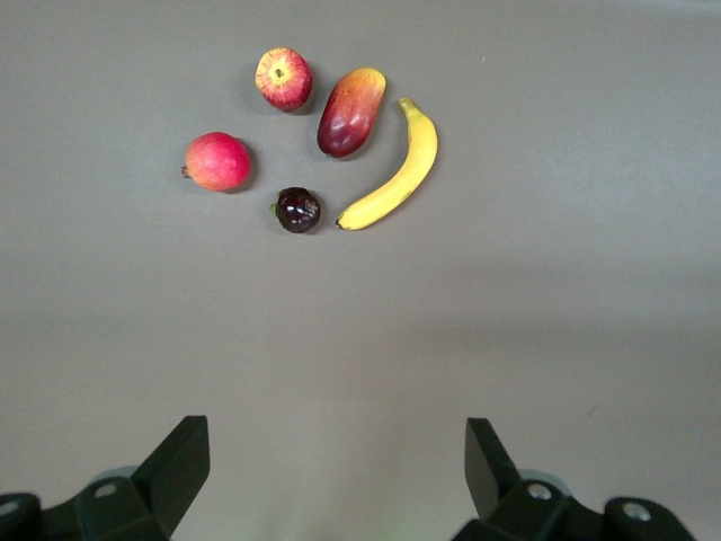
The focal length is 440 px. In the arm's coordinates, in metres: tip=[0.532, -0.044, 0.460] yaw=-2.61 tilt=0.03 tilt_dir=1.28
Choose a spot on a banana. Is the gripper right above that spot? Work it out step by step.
Banana: pixel (372, 207)
Spot straight below the gripper: (365, 282)
Offset right in the image ≈ 0.012 m
Offset up in the image ≈ 0.105 m
Image right, in the arm's axes = (cos(yaw), sin(yaw)) = (cos(-2.61), sin(-2.61)) = (-0.862, -0.507)
Image up, in the arm's axes = (-sin(yaw), cos(yaw)) = (0.507, -0.862)
Move = offset right * image right + offset up * image up = 0.012 * (-0.862, -0.507) + 0.105 * (0.507, -0.862) = (0.043, -0.097) m
Goal = tip + move = (0.532, -0.044) + (0.043, -0.097) = (0.575, -0.141) m
Length of the move = sqrt(0.043^2 + (-0.097)^2) = 0.106 m
Lined up (within 0.02 m)? 0.106 >= 0.02, so no
